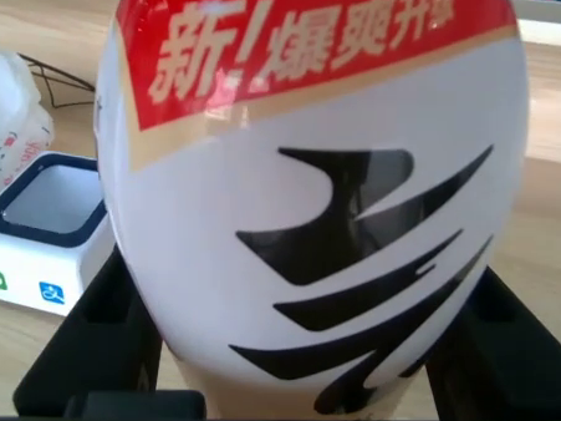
**Guess how far the surface at (417, 219) is from the lens. Tell me briefly.**
Around 6 cm.

**Q: distance between the surface at (341, 350) and the surface at (417, 219)? Tell me briefly.**
Approximately 3 cm.

**the depth at the surface at (276, 321)? Tell me briefly.**
Depth: 7 cm.

**Need depth of the surface at (325, 346) from the camera. Answer in a sentence.**
The depth is 7 cm.

**For the surface at (419, 349) and the surface at (314, 228), whose distance to the camera is larger? Tell me briefly.**
the surface at (419, 349)

**Tell me the distance from the viewpoint to the surface at (263, 409). Tell me briefly.**
Looks like 8 cm.

